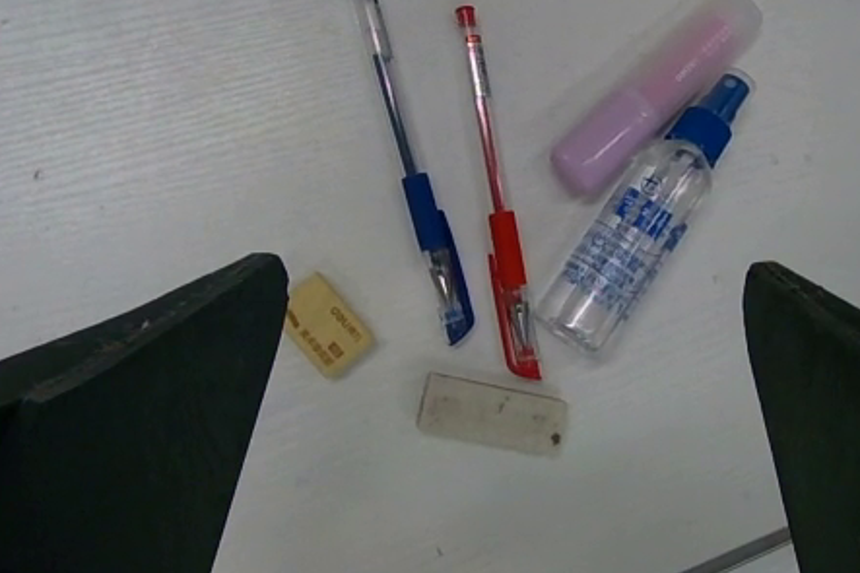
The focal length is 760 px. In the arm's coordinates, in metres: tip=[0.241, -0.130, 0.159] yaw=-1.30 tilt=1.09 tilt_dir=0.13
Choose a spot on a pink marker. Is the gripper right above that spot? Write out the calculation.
Pink marker: at (653, 90)
Going straight down, the gripper lands at: (422, 300)
Error right in the picture ~ 0.088 m
Error up in the picture ~ 0.085 m
Picture right, in the arm's axes = (cos(yaw), sin(yaw)) = (cos(-1.30), sin(-1.30)) = (0.267, -0.964)
Picture up, in the arm's axes = (-sin(yaw), cos(yaw)) = (0.964, 0.267)
Move = error right * picture right + error up * picture up = 0.088 * (0.267, -0.964) + 0.085 * (0.964, 0.267) = (0.105, -0.062) m
Target = tip + move = (0.241, -0.130) + (0.105, -0.062) = (0.346, -0.192) m
Length of the move = sqrt(0.105**2 + (-0.062)**2) = 0.122 m
Lined up (within 0.02 m)? 0.122 >= 0.02, so no
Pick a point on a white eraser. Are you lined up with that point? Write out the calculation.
White eraser: at (490, 412)
Going straight down, the gripper lands at: (422, 300)
Error right in the picture ~ 0.025 m
Error up in the picture ~ -0.040 m
Picture right, in the arm's axes = (cos(yaw), sin(yaw)) = (cos(-1.30), sin(-1.30)) = (0.267, -0.964)
Picture up, in the arm's axes = (-sin(yaw), cos(yaw)) = (0.964, 0.267)
Move = error right * picture right + error up * picture up = 0.025 * (0.267, -0.964) + (-0.040) * (0.964, 0.267) = (-0.032, -0.035) m
Target = tip + move = (0.241, -0.130) + (-0.032, -0.035) = (0.209, -0.165) m
Length of the move = sqrt((-0.032)**2 + (-0.035)**2) = 0.047 m
Lined up (within 0.02 m)? 0.047 >= 0.02, so no
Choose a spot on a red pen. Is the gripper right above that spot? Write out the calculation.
Red pen: at (490, 175)
Going straight down, the gripper lands at: (422, 300)
Error right in the picture ~ 0.025 m
Error up in the picture ~ 0.048 m
Picture right, in the arm's axes = (cos(yaw), sin(yaw)) = (cos(-1.30), sin(-1.30)) = (0.267, -0.964)
Picture up, in the arm's axes = (-sin(yaw), cos(yaw)) = (0.964, 0.267)
Move = error right * picture right + error up * picture up = 0.025 * (0.267, -0.964) + 0.048 * (0.964, 0.267) = (0.053, -0.011) m
Target = tip + move = (0.241, -0.130) + (0.053, -0.011) = (0.294, -0.141) m
Length of the move = sqrt(0.053**2 + (-0.011)**2) = 0.054 m
Lined up (within 0.02 m)? 0.054 >= 0.02, so no
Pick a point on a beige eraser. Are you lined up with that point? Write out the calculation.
Beige eraser: at (330, 323)
Going straight down, the gripper lands at: (422, 300)
Error right in the picture ~ -0.032 m
Error up in the picture ~ -0.009 m
Picture right, in the arm's axes = (cos(yaw), sin(yaw)) = (cos(-1.30), sin(-1.30)) = (0.267, -0.964)
Picture up, in the arm's axes = (-sin(yaw), cos(yaw)) = (0.964, 0.267)
Move = error right * picture right + error up * picture up = -0.032 * (0.267, -0.964) + (-0.009) * (0.964, 0.267) = (-0.017, 0.028) m
Target = tip + move = (0.241, -0.130) + (-0.017, 0.028) = (0.224, -0.102) m
Length of the move = sqrt((-0.017)**2 + 0.028**2) = 0.033 m
Lined up (within 0.02 m)? 0.033 >= 0.02, so no
